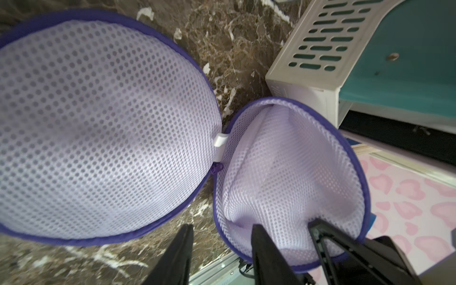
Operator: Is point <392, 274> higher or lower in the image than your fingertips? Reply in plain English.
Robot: In the image, point <392, 274> appears lower than the fingertips.
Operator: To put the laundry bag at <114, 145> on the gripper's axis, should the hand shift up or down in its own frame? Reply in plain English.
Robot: In the gripper frame, the vertical direction toward the laundry bag at <114, 145> is up.
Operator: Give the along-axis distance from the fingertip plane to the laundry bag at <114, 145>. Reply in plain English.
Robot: The forward offset of the laundry bag at <114, 145> from the gripper's fingertips along the gripper's axis is 4 cm.
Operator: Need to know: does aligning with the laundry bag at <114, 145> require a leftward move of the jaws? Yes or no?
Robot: Yes
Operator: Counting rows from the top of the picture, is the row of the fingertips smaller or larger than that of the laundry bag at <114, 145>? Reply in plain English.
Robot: The row number is larger for the fingertips.
